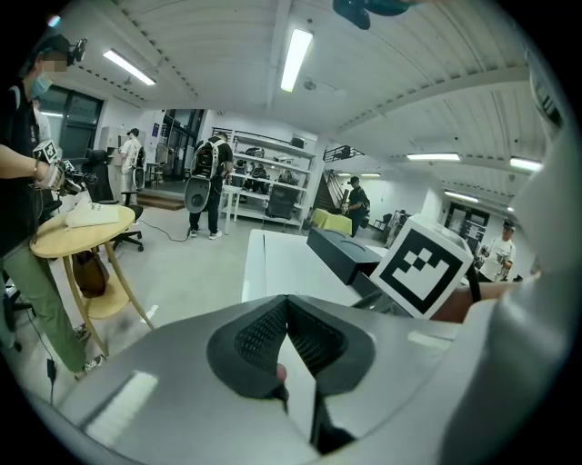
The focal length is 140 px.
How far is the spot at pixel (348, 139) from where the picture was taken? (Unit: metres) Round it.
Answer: Roughly 3.27 m from the viewpoint.
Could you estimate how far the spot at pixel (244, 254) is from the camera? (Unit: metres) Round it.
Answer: The camera is 1.86 m from the spot at pixel (244, 254).
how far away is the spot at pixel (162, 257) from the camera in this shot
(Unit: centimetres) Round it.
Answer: Roughly 127 cm.
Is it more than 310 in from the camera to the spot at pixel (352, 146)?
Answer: no
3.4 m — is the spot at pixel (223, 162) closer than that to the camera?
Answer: yes
